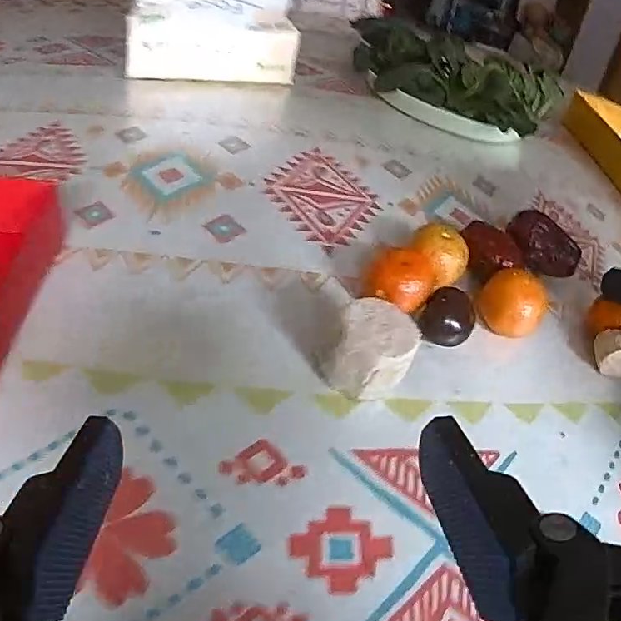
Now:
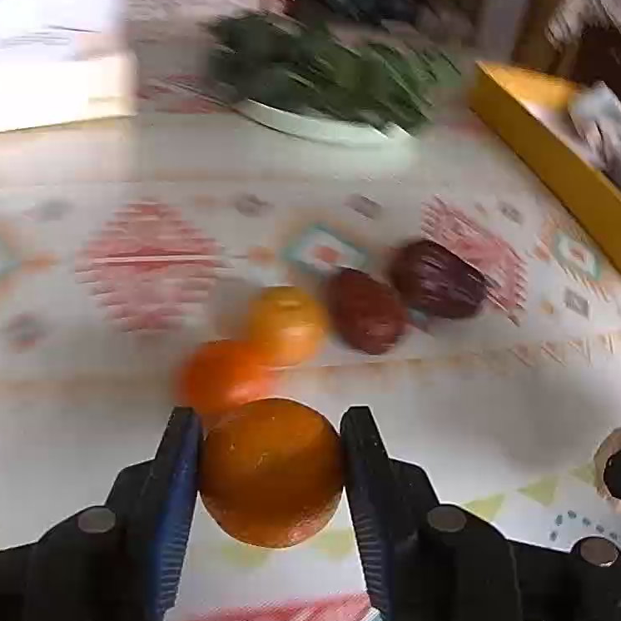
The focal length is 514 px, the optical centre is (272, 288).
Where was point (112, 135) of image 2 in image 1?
[275, 97]
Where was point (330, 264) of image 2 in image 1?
[461, 222]
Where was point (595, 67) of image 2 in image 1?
out of view
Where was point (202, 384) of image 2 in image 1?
[387, 279]
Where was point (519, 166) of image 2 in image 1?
[604, 179]
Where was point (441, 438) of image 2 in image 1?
[542, 355]
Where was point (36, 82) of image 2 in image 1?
[216, 42]
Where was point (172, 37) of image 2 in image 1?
[309, 27]
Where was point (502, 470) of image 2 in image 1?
[585, 388]
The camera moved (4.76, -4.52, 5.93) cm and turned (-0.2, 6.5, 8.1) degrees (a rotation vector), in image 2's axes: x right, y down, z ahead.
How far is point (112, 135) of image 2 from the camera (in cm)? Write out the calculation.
Same point in image 1: (275, 97)
Lens distortion: too large to triangulate
Depth ~ 33.2 cm
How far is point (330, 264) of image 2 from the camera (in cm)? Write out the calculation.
Same point in image 1: (461, 222)
Lens distortion: too large to triangulate
Depth ~ 26.3 cm
